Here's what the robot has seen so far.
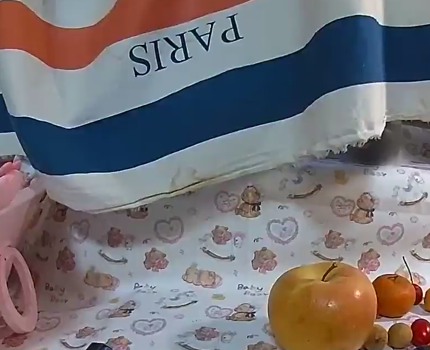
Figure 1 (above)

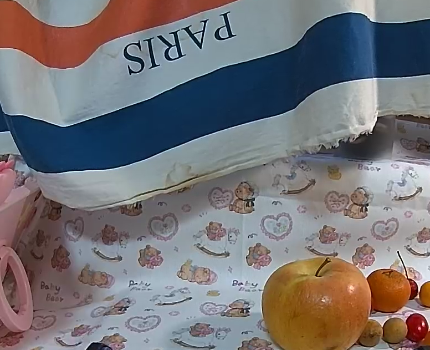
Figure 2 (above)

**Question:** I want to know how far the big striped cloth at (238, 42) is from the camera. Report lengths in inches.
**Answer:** approximately 13.4 in

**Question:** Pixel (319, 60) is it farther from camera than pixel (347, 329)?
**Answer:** yes

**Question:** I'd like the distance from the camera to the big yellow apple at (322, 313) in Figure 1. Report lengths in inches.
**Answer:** approximately 8.6 in

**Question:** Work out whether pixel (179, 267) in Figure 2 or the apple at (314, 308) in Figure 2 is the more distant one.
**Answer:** pixel (179, 267) in Figure 2

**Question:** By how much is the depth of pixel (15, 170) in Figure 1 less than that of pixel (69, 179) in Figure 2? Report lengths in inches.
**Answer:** 3.7 in

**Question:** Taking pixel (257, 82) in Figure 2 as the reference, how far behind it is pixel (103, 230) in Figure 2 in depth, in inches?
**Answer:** approximately 2.8 in

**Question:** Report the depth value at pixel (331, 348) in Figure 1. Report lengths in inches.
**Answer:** approximately 8.4 in

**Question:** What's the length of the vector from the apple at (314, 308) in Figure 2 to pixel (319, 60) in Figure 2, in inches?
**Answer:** approximately 8.3 in

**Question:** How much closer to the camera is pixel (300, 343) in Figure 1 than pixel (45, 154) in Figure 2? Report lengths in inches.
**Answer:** 4.5 in

